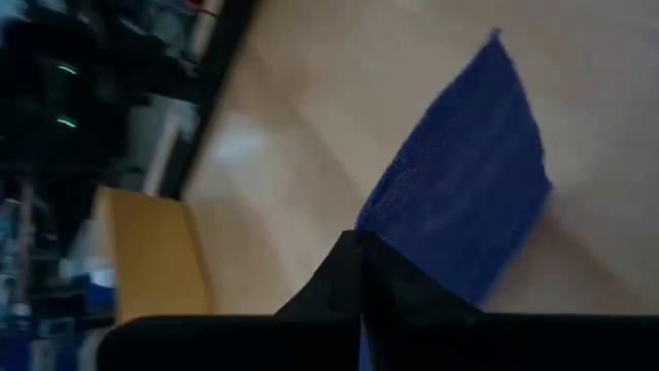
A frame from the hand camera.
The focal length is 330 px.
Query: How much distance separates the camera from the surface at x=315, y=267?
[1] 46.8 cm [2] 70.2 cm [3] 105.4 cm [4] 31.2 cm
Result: 4
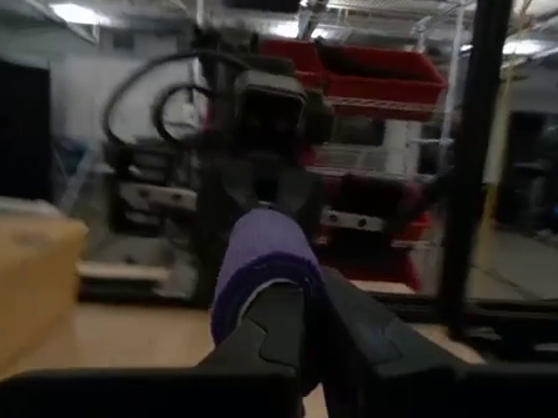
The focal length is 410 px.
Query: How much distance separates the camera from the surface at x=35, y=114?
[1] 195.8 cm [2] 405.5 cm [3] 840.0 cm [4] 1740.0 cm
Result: 2
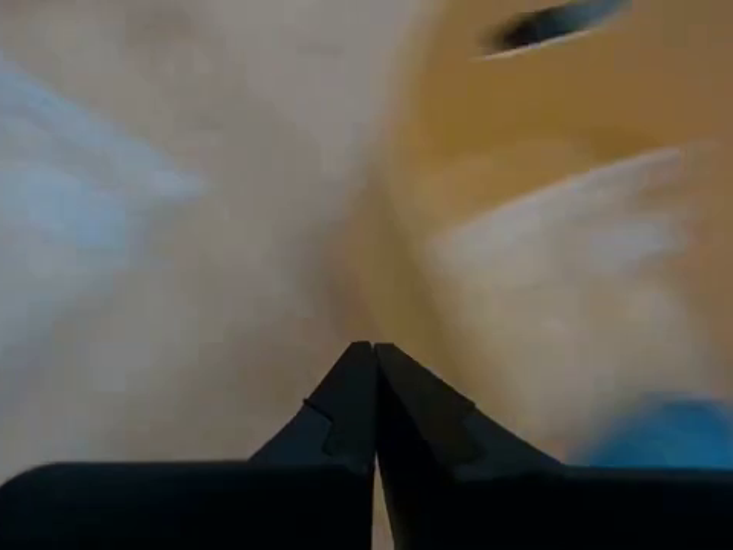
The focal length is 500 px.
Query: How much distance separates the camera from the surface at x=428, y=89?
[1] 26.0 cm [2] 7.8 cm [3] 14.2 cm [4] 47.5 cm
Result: 1
